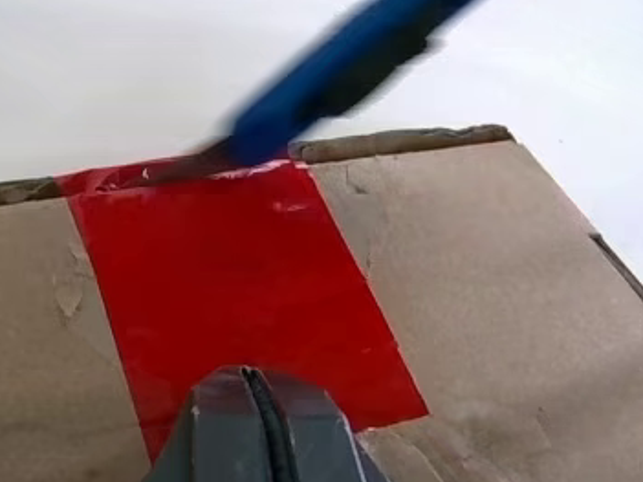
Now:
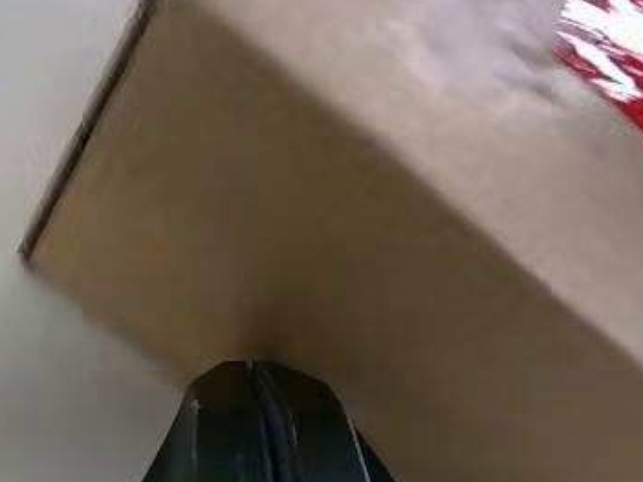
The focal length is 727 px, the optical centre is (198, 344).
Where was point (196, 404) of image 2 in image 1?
on the gripper
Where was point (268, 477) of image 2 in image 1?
on the gripper
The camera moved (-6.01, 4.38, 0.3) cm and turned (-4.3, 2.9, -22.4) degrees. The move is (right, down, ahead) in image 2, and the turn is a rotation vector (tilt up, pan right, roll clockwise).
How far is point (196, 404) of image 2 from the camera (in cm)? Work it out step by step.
Match in image 1: it moves with the camera, so can't triangulate
Depth ≈ 7.2 cm
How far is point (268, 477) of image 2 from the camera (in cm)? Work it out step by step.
Match in image 1: it moves with the camera, so can't triangulate
Depth ≈ 6.5 cm
